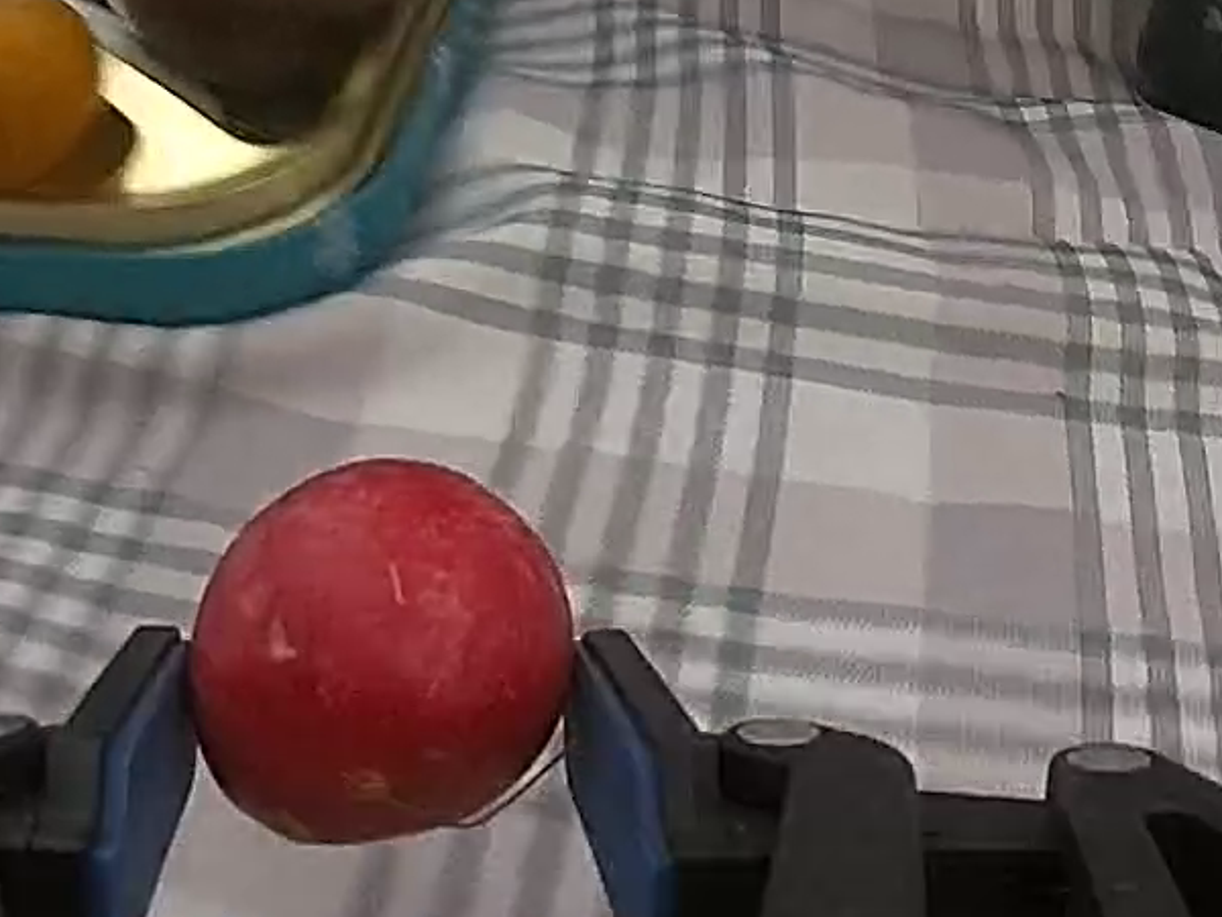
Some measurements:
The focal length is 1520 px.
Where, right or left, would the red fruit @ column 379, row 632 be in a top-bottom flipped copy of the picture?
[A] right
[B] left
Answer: [B] left
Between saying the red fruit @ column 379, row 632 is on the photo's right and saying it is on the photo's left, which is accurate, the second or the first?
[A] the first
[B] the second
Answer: [B] the second
